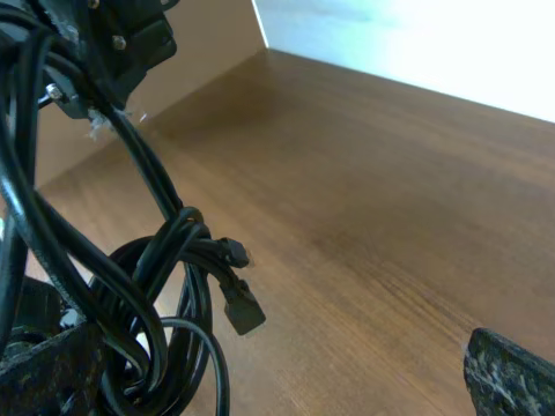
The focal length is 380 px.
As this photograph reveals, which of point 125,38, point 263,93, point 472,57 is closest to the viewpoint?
point 125,38

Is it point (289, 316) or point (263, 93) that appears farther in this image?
point (263, 93)

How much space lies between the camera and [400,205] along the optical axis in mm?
566

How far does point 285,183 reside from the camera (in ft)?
2.212

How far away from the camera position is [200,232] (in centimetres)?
20.1

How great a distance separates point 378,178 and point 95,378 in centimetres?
57.4

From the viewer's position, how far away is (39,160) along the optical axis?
0.871 m

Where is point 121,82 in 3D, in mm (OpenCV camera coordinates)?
(-77, -62, 187)

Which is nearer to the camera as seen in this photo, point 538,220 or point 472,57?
point 538,220

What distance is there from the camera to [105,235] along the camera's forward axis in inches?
27.92

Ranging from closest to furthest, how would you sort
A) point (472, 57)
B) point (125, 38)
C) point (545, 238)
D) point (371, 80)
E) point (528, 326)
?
point (125, 38), point (528, 326), point (545, 238), point (472, 57), point (371, 80)

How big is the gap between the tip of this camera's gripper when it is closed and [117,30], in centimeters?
18.7

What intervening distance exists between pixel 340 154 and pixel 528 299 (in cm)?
37.8

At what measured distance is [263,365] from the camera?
17.89 inches

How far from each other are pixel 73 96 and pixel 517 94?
2.273 feet

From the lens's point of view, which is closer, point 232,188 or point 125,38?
point 125,38

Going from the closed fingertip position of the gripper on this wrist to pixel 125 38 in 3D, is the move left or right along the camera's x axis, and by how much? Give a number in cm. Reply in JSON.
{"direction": "left", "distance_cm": 8.4}

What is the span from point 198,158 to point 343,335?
0.500 m

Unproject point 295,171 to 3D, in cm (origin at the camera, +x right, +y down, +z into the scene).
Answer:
(3.3, -6.6, 68.7)

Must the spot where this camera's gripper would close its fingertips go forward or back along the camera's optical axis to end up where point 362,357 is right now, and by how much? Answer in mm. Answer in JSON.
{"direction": "forward", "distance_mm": 334}

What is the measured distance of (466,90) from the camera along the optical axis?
69.0 centimetres

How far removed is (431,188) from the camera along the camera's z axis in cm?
57.1

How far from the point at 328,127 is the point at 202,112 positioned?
0.350 metres

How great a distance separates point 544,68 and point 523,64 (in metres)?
0.032

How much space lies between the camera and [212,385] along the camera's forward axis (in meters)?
0.455

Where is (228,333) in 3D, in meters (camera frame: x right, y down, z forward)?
(-0.065, 0.166, 0.498)

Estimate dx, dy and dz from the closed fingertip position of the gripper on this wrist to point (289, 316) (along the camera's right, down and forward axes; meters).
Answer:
(0.013, 0.107, 0.396)
